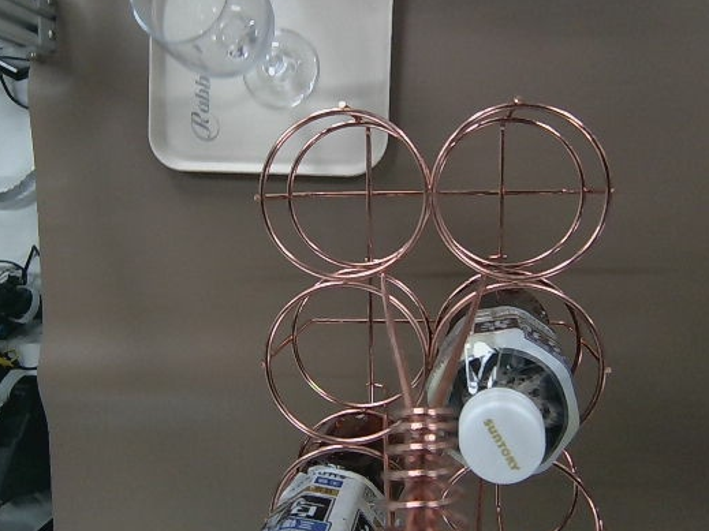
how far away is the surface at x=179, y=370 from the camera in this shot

0.608 meters from the camera.

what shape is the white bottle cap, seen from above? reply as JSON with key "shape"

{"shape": "round"}

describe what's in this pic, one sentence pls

A copper-coloured wire rack holding a couple of bottles stands on a brown surface, with a white tray and clear glassware behind it.

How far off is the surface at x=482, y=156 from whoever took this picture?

The depth is 0.542 meters.

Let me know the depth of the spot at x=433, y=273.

Somewhere near 0.557 meters.

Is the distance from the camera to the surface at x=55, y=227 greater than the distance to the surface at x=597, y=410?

yes

